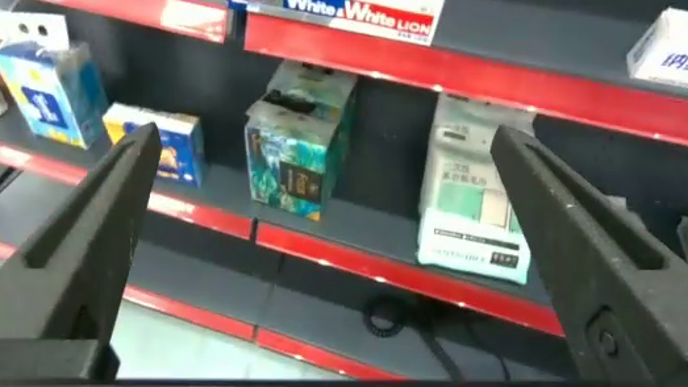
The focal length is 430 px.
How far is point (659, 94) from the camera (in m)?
0.40
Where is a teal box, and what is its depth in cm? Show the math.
Position in the image: (53, 79)
Opposite edges: (37, 44), (84, 148)
Apparent span = sqrt((84 - 37)**2 + (148 - 44)**2) = 114 px
Real span ~ 19.8 cm
Depth = focal length * real span / apparent span = 430 * 19.8 / 114 = 74.7 cm
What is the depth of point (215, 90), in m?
0.95
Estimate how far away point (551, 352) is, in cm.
98.8
